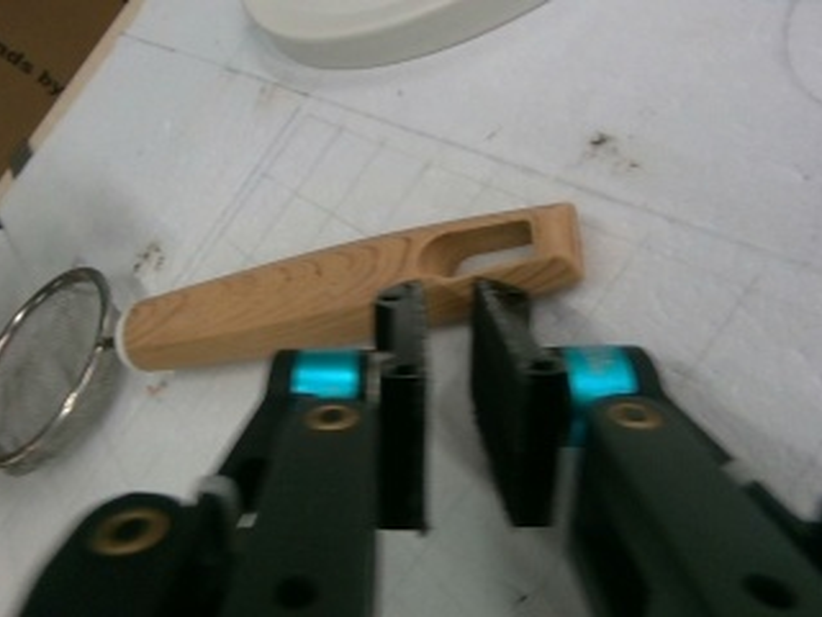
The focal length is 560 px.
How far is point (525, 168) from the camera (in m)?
0.125
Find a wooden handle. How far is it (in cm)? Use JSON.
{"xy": [294, 302], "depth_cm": 12.3}
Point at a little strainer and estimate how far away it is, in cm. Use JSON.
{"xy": [39, 384], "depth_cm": 20.4}
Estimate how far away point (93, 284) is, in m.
0.197
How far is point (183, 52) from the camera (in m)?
0.257
